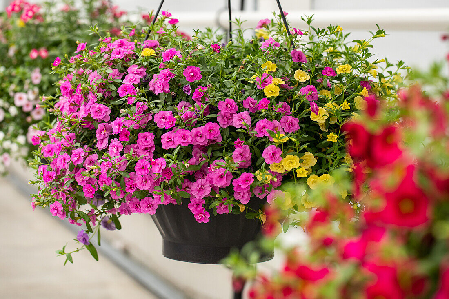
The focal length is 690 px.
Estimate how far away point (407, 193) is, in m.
0.641
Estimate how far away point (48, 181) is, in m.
1.174
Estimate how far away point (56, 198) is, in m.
1.173
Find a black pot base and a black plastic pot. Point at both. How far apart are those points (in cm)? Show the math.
Black pot base: pixel (200, 253), depth ≈ 116.9 cm
Black plastic pot: pixel (203, 233), depth ≈ 115.6 cm
Gap across the image ≈ 3.5 cm
Depth gap = 116.9 − 115.6 = 1.3 cm
Total distance = √(gap across the image² + depth gap²) = √(3.5² + 1.3²) = 3.7 cm
